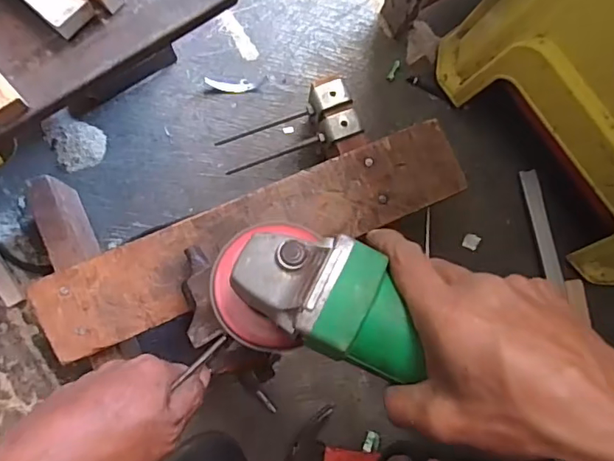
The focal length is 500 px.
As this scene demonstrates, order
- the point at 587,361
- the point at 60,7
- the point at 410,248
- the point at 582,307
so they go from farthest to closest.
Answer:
the point at 582,307 > the point at 60,7 > the point at 410,248 > the point at 587,361

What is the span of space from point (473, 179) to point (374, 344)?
0.39 meters

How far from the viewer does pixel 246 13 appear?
2.014 ft

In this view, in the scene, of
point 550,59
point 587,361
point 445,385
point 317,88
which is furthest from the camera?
point 317,88

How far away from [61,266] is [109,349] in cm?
8.9

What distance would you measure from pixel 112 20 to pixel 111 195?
26.1 cm

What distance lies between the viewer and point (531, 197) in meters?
0.60

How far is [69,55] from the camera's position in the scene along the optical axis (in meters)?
0.35

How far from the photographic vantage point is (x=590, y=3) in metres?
0.40

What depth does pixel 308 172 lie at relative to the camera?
481 millimetres

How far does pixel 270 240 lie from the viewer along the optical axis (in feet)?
1.02

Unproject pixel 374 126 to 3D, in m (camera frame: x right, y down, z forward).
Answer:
(0.084, -0.128, 0.614)

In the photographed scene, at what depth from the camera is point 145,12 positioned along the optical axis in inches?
14.11

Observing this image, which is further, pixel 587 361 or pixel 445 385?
pixel 445 385

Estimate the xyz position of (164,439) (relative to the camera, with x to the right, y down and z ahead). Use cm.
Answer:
(-8.7, 12.9, 31.1)

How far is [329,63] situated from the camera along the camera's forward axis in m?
0.62

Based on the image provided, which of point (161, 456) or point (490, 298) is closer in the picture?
point (490, 298)

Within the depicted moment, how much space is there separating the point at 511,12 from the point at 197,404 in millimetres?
460

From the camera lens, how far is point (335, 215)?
478 mm

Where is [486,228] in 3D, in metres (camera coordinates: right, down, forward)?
(0.221, -0.003, 0.599)

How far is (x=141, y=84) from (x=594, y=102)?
48.3 cm

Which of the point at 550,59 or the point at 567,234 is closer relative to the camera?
the point at 550,59

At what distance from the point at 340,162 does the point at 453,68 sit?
219 millimetres
